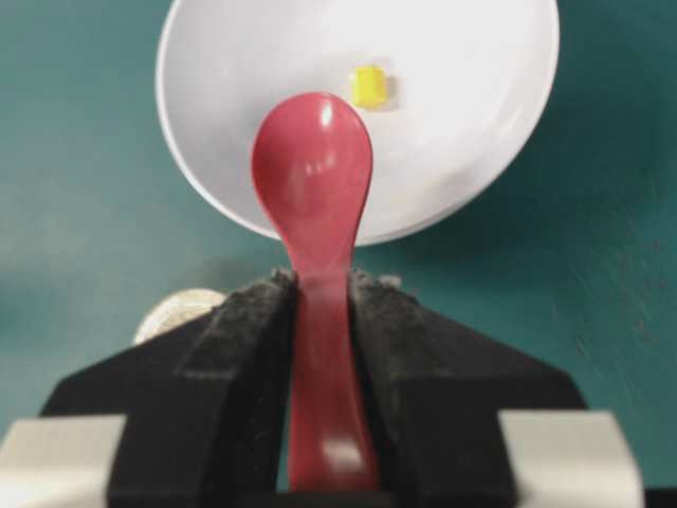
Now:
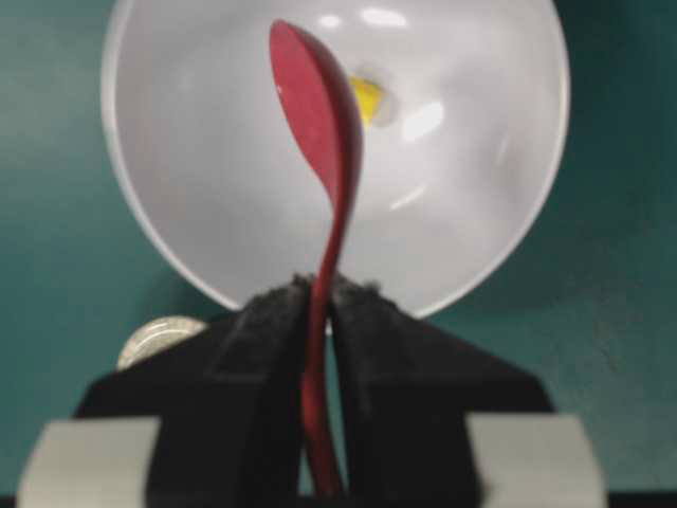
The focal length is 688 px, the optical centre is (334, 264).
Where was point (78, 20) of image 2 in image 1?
[139, 53]
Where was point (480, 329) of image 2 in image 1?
[503, 308]
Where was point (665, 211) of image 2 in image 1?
[676, 179]
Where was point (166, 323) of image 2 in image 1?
[187, 295]
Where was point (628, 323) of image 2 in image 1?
[655, 292]
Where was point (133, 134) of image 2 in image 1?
[176, 88]
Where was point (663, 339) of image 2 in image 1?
out of view
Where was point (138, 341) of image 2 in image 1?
[156, 314]
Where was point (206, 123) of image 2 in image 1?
[241, 103]
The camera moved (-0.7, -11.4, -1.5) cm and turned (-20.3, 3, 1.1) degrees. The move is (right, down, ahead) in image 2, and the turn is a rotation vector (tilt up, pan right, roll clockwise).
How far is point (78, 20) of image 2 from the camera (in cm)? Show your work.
In image 1: (139, 53)
Lens distortion: small
With the camera's turn undone = (139, 53) rotated by (20.3, -3, -1.1) degrees = (47, -263)
Parallax in y = -263 - 20 = -283 px
Pixels from centre = -263 - 264 = -527 px
Depth = (focal length * move down - pixels from centre * move ahead) / parallax = (688 * (-11.4) - (-527) * (-1.5)) / (-283) = (-7843.2 - 790.5) / (-283) = -8633.7 / (-283) = 30.5 cm
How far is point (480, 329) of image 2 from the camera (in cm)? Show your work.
In image 1: (503, 308)
Lens distortion: small
With the camera's turn undone = (503, 308) rotated by (20.3, -3, -1.1) degrees = (470, 56)
Parallax in y = 56 - 329 = -273 px
Pixels from centre = 56 - 264 = -208 px
Depth = (focal length * move down - pixels from centre * move ahead) / parallax = (688 * (-11.4) - (-208) * (-1.5)) / (-273) = (-7843.2 - 312) / (-273) = -8155.2 / (-273) = 29.9 cm
